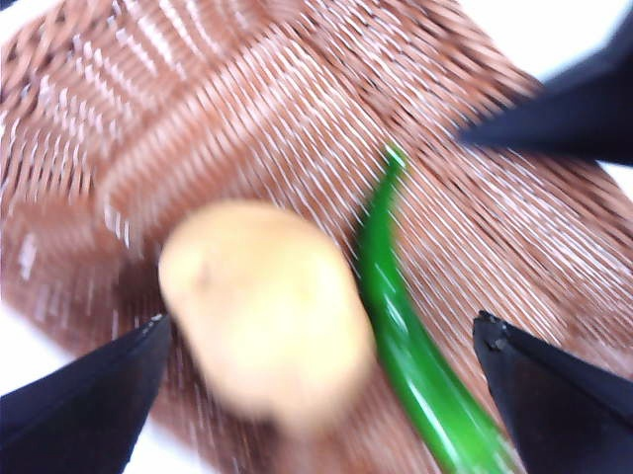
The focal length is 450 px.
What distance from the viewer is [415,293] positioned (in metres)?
0.225

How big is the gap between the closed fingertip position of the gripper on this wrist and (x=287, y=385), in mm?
52

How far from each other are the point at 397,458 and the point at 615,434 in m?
0.176

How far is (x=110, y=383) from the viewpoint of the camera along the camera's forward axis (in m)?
0.085

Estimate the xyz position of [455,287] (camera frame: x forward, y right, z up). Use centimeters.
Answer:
(22.9, 6.7, -2.6)

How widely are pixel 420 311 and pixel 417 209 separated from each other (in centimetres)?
5.1

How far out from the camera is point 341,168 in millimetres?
222

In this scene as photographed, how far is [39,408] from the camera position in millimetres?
69

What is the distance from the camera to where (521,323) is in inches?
8.98

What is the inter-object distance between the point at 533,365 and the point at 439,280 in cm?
14.0

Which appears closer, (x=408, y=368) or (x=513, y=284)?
(x=408, y=368)

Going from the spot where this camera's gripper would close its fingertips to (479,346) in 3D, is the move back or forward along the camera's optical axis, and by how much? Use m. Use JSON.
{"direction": "back", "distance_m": 0.026}

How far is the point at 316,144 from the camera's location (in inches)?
8.71

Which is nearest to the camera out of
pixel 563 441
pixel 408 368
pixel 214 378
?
pixel 563 441

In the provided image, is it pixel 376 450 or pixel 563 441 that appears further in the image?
pixel 376 450

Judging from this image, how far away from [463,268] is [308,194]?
0.088 m

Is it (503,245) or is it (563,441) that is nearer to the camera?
(563,441)

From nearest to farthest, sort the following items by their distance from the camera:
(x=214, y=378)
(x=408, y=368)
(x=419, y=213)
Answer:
1. (x=214, y=378)
2. (x=408, y=368)
3. (x=419, y=213)

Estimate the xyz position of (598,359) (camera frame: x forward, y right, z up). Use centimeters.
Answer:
(22.7, 13.8, -6.2)

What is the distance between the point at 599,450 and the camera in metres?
0.066

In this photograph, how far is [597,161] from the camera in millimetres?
188

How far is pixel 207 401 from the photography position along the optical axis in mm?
210

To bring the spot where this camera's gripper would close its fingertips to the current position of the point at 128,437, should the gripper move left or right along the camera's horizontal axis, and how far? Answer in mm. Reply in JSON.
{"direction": "left", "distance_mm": 36}

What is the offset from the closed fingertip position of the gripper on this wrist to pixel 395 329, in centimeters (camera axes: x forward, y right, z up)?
(7.4, 3.3, -1.5)

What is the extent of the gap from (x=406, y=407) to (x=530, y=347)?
13.4cm

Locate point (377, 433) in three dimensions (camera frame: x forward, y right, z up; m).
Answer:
(0.220, 0.026, -0.096)

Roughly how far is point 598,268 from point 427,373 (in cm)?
10.6
